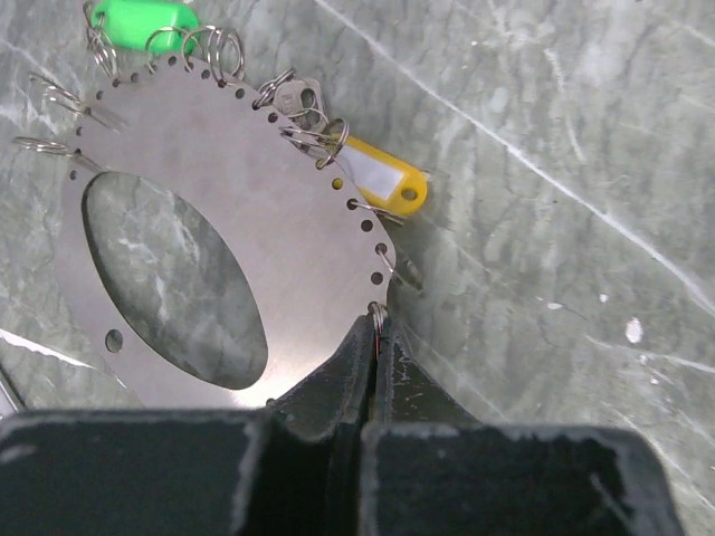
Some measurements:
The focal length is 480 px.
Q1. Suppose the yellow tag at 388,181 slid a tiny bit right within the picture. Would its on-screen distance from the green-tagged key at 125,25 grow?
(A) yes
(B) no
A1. (A)

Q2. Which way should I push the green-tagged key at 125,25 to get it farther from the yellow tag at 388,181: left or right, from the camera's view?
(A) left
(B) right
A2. (A)

